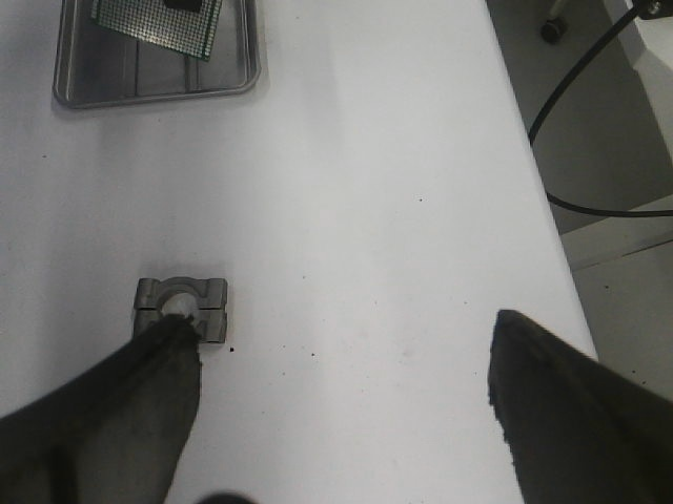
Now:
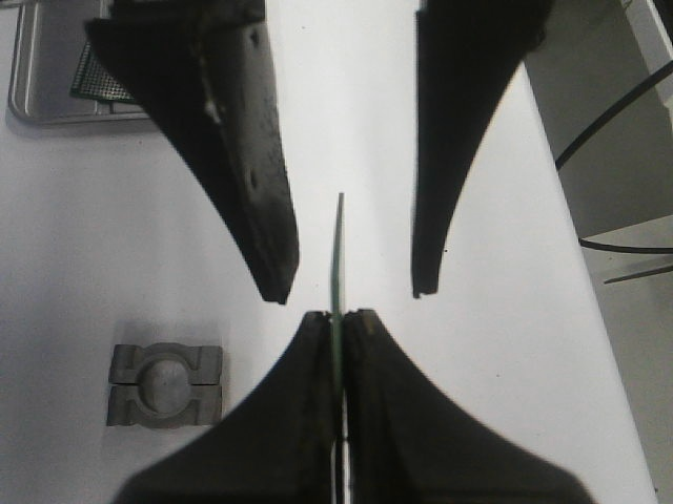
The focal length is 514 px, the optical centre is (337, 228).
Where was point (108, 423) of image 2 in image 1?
[133, 339]
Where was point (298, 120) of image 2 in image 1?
[292, 95]
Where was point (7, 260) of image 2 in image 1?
[53, 217]
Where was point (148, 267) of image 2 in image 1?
[166, 219]
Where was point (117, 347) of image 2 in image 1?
[140, 280]
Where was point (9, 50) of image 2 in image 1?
[53, 50]
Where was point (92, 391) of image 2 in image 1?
[121, 317]
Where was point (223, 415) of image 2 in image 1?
[228, 335]
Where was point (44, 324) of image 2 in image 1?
[83, 266]
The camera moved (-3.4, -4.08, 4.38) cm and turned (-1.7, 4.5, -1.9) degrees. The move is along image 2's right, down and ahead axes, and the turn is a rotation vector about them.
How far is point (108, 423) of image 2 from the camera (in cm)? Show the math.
Match in image 1: (133, 339)
Lens distortion: small
Corrected for the turn = (133, 339) rotated by (1.7, -4.5, 1.9) degrees = (83, 319)
Shift in y = 319 − 423 = -104 px
Pixels from centre = 319 − 228 = 91 px
Depth = (focal length × move down − pixels from centre × move ahead) ÷ shift = (514 × (-4.08) − 91 × 4.38) ÷ (-104) = (-2097.12 − 398.58) ÷ (-104) = -2495.7 ÷ (-104) = 24.0 cm
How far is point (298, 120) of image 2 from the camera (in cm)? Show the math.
Match in image 1: (292, 95)
Lens distortion: small
Corrected for the turn = (292, 95) rotated by (1.7, -4.5, 1.9) degrees = (255, 75)
Shift in y = 75 − 120 = -45 px
Pixels from centre = 75 − 228 = -153 px
Depth = (focal length × move down − pixels from centre × move ahead) ÷ shift = (514 × (-4.08) − (-153) × 4.38) ÷ (-45) = (-2097.12 − (-670.14)) ÷ (-45) = -1426.98 ÷ (-45) = 31.7 cm
